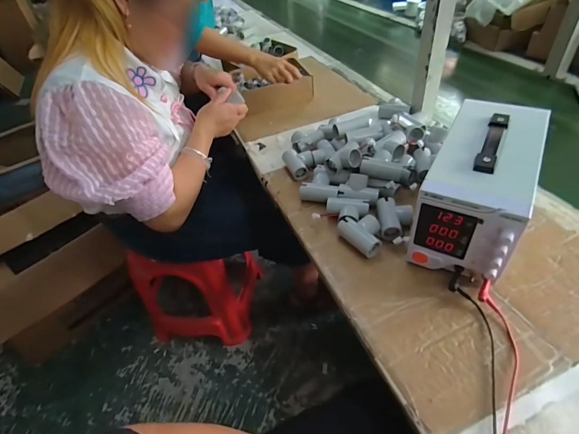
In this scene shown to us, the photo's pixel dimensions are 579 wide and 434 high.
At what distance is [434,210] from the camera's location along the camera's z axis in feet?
1.517

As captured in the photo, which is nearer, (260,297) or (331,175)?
(331,175)

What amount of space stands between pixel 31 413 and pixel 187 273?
75.9 centimetres

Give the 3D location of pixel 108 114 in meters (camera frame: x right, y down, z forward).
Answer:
(-0.303, -0.172, 0.581)

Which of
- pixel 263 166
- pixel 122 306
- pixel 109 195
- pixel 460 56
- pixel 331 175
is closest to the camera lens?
pixel 109 195

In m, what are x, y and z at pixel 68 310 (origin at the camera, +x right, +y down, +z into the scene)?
(-0.848, 0.357, 1.333)

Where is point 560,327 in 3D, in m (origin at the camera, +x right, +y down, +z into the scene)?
(0.348, 0.143, 0.448)

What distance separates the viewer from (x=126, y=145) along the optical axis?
23.86 inches

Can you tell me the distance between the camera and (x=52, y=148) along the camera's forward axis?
0.585 meters

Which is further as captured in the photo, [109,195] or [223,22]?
[223,22]

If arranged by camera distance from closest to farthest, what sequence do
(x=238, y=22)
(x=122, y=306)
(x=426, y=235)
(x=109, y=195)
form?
(x=426, y=235), (x=109, y=195), (x=122, y=306), (x=238, y=22)

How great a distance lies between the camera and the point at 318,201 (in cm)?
66.0

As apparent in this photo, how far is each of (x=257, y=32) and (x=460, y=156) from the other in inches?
54.46

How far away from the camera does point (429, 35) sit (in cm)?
72.1

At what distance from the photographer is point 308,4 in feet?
7.887

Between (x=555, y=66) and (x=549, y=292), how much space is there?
2.590ft

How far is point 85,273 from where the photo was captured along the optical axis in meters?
1.140

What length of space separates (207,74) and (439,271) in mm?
700

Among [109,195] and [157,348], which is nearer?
[109,195]

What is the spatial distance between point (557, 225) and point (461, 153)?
236mm

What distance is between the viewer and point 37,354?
4.386ft

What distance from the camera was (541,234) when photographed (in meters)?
0.568

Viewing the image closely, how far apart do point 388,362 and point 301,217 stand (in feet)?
0.985
